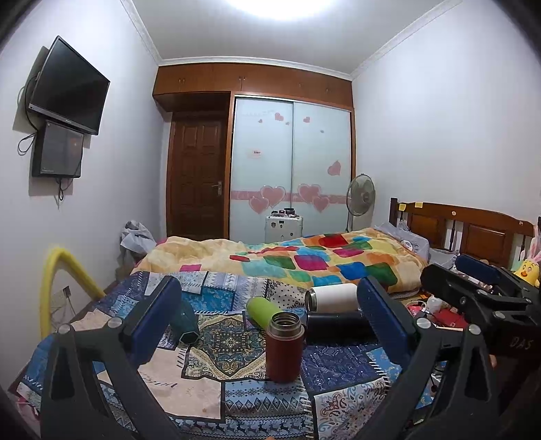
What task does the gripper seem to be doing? It seems to be picking up or arranging cups and bottle-like containers on a patterned cloth.
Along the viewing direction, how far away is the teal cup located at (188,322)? 38.3 centimetres.
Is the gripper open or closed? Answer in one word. Open
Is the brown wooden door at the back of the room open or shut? The brown wooden door is shut.
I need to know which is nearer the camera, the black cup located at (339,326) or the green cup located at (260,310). The black cup.
